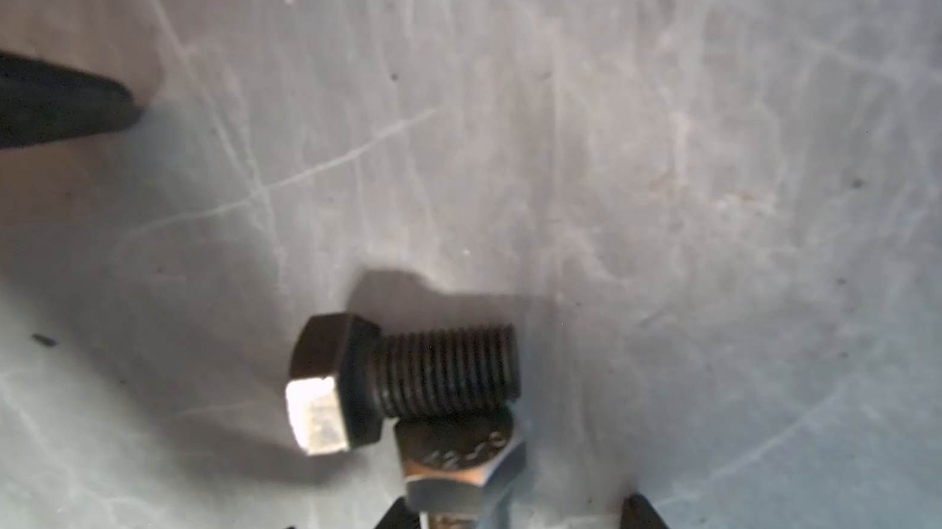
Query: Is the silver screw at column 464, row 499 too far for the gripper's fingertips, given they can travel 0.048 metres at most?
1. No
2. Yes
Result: 1. No
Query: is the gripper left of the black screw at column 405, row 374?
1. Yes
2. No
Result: 2. No
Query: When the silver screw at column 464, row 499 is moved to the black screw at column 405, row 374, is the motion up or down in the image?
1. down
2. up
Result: 2. up
